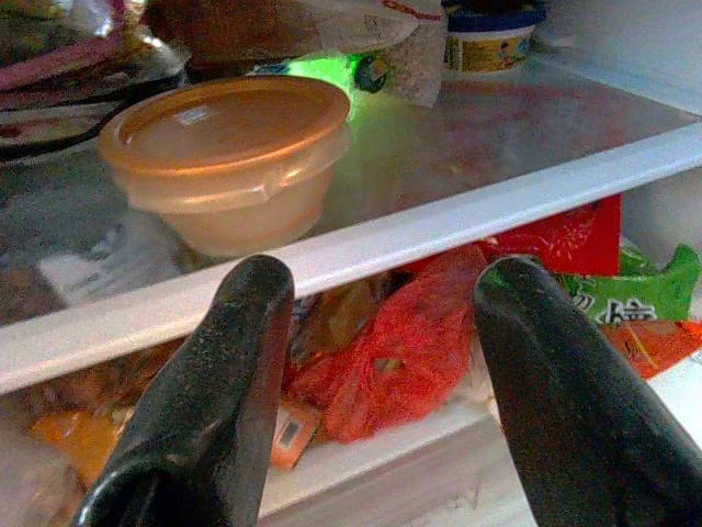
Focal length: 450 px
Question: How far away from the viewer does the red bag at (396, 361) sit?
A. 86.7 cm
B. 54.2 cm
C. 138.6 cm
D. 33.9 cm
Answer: D. 33.9 cm

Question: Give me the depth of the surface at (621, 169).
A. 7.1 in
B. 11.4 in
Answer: B. 11.4 in

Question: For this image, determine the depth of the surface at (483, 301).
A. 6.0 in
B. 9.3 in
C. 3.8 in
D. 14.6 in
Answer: C. 3.8 in

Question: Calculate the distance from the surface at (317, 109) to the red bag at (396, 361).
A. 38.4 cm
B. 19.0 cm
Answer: B. 19.0 cm

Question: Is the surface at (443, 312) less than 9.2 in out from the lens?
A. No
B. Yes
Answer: A. No

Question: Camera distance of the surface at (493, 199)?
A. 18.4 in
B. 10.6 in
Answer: B. 10.6 in

